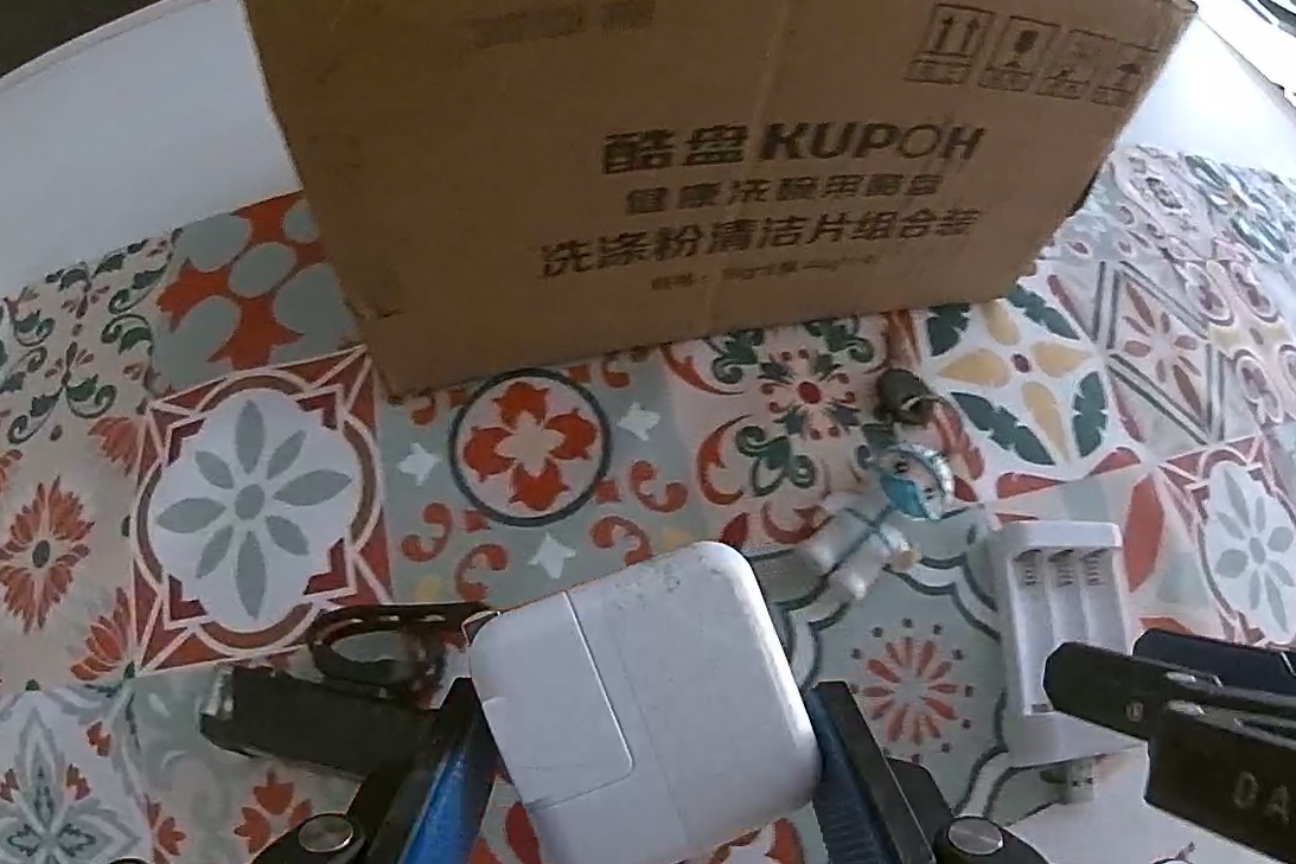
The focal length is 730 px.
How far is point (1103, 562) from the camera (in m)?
0.209
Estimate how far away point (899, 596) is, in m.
0.209
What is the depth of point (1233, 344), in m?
0.268
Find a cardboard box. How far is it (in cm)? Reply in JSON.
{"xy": [613, 64], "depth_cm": 12.7}
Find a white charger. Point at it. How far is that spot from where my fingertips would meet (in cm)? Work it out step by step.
Where the fingertips would meet: pixel (647, 704), depth ≈ 13.1 cm
White charger: pixel (646, 716), depth ≈ 9.9 cm
Ahead = object depth − fingertip depth = 9.9 − 13.1 = -3.2 cm
Right of the fingertips ≈ 0.0 cm
Down from the fingertips ≈ -0.7 cm
Distance = √(ahead² + right² + down²) = √((-3.2)² + 0.0² + (-0.7)²) = 3.3 cm
